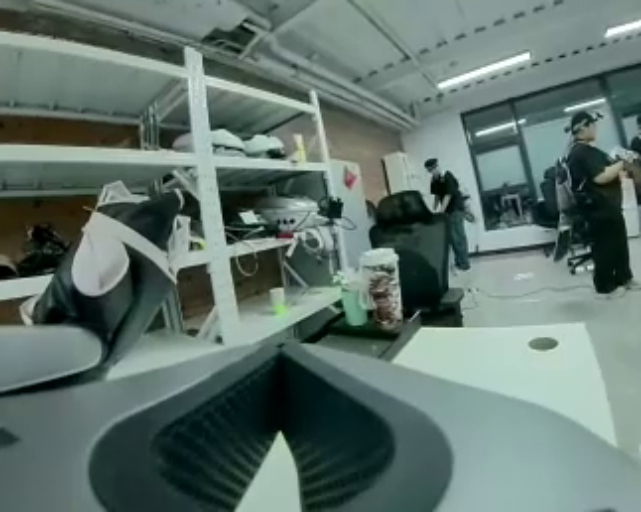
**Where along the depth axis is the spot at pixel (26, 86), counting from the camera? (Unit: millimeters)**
~807 millimeters

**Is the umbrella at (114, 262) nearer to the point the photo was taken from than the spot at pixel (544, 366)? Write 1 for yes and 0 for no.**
1

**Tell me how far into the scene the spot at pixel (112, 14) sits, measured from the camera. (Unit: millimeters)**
~1199 millimeters

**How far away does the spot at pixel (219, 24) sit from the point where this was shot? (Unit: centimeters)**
~160.0 centimeters

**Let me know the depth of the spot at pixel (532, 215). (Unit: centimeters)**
~435.8 centimeters

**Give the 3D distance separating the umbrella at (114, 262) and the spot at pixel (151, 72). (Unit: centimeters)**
~129.4 centimeters

